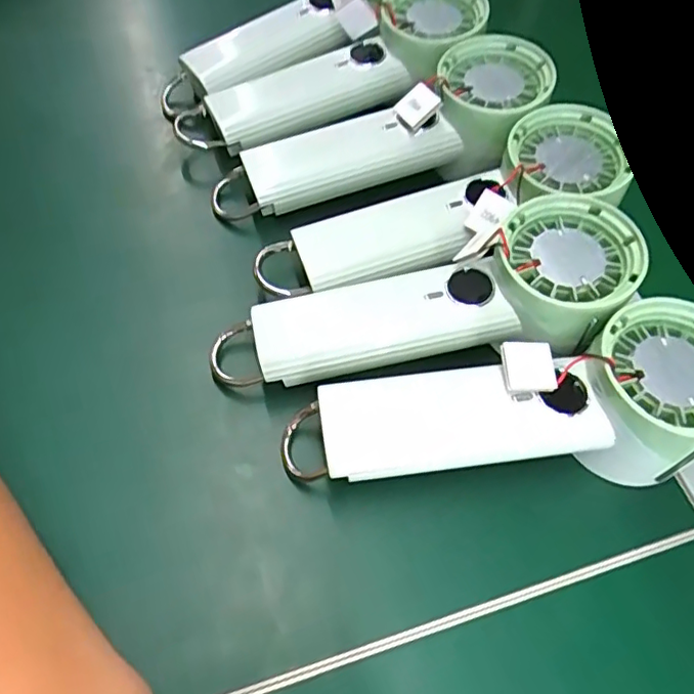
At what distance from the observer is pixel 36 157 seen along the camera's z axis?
0.394 m

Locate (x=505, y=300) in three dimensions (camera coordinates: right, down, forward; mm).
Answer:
(70, -21, 266)

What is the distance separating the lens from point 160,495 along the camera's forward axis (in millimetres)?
263

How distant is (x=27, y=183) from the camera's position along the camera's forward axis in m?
0.414

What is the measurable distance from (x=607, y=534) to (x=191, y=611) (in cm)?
17.3

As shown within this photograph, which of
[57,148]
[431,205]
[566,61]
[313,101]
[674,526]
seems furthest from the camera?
[566,61]

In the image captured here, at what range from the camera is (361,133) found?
1.057 ft

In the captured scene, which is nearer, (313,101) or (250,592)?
(250,592)

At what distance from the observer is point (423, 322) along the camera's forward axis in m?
0.264

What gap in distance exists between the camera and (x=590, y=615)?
0.799 ft

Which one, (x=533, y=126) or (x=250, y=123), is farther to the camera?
(x=250, y=123)

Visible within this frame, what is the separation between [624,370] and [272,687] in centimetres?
18.1

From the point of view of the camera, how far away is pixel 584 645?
0.792 ft

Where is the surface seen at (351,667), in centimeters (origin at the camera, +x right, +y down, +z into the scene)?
(0.2, 12.0, 22.5)

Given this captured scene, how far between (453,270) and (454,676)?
168 mm

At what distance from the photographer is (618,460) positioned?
0.828 feet

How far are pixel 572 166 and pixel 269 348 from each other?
0.173 meters

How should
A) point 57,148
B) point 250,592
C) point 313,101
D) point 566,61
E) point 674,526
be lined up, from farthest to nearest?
point 566,61 → point 57,148 → point 313,101 → point 674,526 → point 250,592

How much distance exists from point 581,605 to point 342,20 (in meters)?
0.330

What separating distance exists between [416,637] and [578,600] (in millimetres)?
69

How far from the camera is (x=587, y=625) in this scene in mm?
243

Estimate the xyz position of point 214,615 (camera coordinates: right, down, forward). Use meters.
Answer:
(-0.051, 0.103, 0.230)

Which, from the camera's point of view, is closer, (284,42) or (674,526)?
(674,526)
